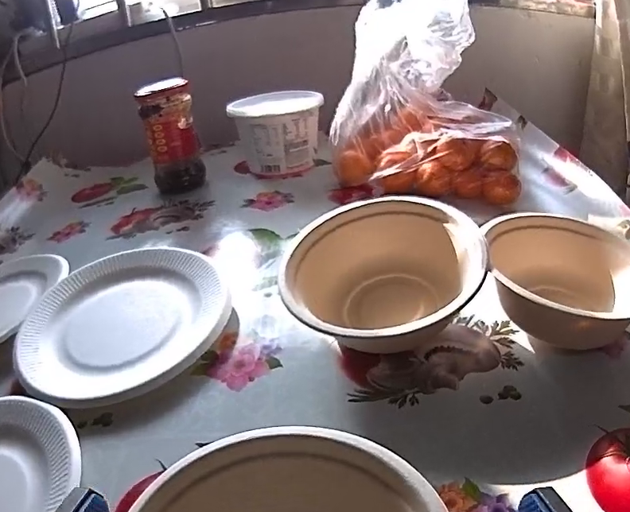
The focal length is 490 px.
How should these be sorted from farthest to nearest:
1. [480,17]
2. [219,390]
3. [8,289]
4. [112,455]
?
[480,17], [8,289], [219,390], [112,455]

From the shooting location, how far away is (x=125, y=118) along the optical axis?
75.4 centimetres

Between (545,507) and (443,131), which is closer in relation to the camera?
(545,507)

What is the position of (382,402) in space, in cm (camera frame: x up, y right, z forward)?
(-8.2, 3.8, 26.6)

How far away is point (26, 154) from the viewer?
785 millimetres

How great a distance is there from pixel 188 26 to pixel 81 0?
23.9 centimetres

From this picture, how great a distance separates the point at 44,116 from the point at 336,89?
0.508 metres

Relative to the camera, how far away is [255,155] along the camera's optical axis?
0.587 m

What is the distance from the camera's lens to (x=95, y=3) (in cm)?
74.1

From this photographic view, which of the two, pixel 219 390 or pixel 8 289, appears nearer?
pixel 219 390

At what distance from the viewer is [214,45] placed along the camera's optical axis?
73.1 cm

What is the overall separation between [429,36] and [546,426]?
0.327 m

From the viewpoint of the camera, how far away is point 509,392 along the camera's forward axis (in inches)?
10.26

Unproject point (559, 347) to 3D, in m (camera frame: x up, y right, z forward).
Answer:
(-0.051, 0.151, 0.271)

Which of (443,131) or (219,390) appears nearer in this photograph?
(219,390)

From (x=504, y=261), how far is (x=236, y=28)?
1.957 feet

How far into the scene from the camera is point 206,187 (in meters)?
0.596

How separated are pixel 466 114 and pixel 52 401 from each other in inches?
19.09

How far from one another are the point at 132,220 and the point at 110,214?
56 millimetres

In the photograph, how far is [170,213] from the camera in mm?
536

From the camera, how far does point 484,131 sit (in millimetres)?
482

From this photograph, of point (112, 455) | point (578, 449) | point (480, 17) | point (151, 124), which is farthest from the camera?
point (480, 17)

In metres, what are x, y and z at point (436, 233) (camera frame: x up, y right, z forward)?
(0.017, 0.083, 0.331)
